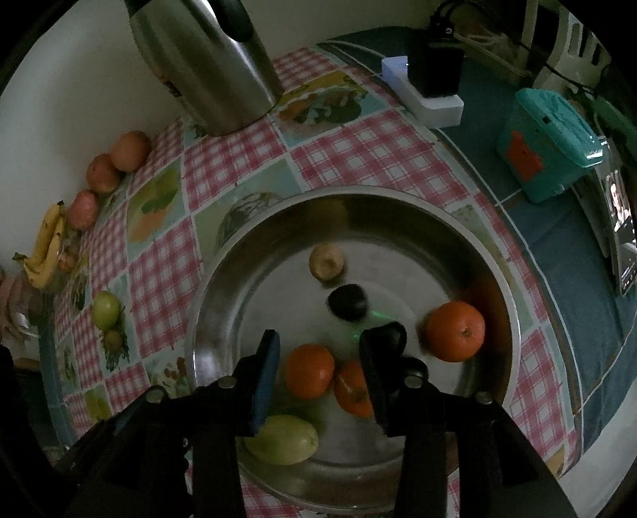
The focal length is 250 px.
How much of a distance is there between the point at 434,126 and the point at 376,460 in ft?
0.97

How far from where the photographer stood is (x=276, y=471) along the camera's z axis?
13.6 cm

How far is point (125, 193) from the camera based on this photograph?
0.960ft

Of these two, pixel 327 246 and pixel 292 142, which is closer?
pixel 327 246

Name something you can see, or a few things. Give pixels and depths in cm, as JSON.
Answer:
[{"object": "dark fruit", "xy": [347, 302], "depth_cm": 15.6}, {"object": "metal bowl", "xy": [223, 287], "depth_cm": 17.7}, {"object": "green fruit", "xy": [282, 439], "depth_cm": 13.0}, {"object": "brown fruit", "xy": [327, 262], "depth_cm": 16.5}]

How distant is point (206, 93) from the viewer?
19.4 centimetres

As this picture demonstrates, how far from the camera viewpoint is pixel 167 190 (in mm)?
258

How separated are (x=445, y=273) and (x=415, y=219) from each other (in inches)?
1.73

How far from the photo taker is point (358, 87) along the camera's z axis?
0.23 m

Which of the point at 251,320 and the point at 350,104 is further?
the point at 350,104

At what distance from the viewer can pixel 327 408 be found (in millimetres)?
159

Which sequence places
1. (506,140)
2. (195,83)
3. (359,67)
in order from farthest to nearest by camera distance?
(359,67)
(195,83)
(506,140)

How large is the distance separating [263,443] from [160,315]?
168 mm

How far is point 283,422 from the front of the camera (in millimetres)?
140

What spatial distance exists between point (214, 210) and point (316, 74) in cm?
23.3

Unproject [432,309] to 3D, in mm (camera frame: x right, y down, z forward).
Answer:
(81, 25, 157)

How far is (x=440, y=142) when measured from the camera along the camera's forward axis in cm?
18.6

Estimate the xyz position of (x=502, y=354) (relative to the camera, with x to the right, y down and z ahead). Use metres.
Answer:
(0.118, 0.052, 0.116)
